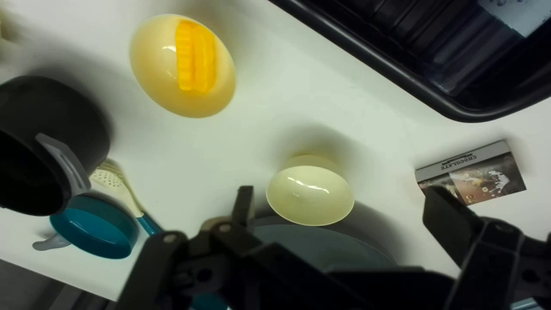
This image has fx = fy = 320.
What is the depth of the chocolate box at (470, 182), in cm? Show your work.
Real size ≈ 4.3 cm
Edge pixels: (461, 153), (477, 202)
Apparent size = √((477 − 461)² + (202 − 153)²) = 52 px
Depth = focal length × real size ÷ apparent size = 320 × 4.3 ÷ 52 = 26.5 cm
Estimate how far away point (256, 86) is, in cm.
27.1
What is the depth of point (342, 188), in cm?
30.1
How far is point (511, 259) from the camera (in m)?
0.091
